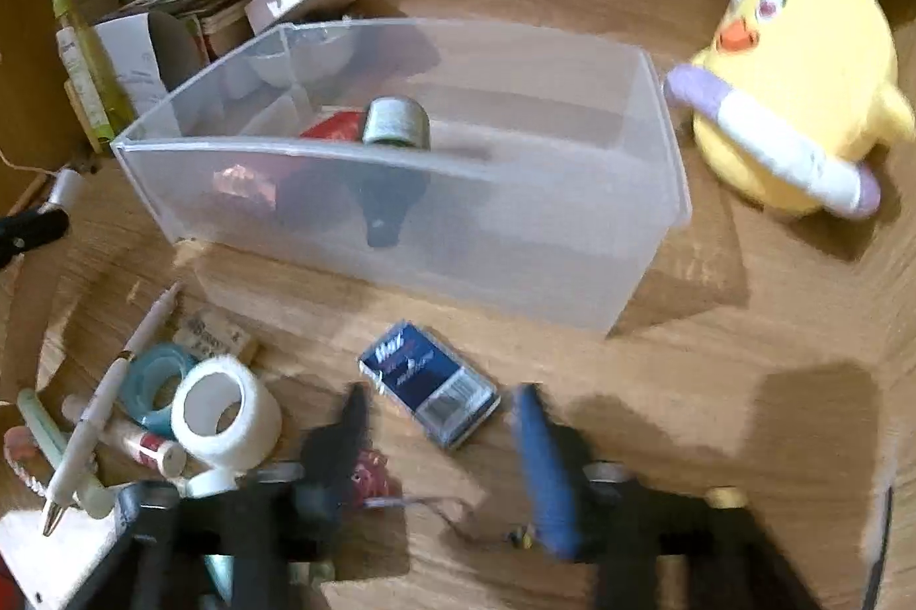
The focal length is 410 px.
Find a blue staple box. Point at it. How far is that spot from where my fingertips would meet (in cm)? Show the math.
Where the fingertips would meet: pixel (443, 406), depth ~ 12.9 cm
Blue staple box: pixel (431, 381), depth ~ 14.6 cm
Forward = object depth - fingertip depth = 14.6 - 12.9 = 1.7 cm
Right of the fingertips ~ -0.4 cm
Down from the fingertips ~ -0.5 cm
Distance = sqrt(forward**2 + right**2 + down**2) = sqrt(1.7**2 + (-0.4)**2 + (-0.5)**2) = 1.8 cm
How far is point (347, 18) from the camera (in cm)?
27.6
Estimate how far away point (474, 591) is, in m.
0.106
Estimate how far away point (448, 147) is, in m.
0.252
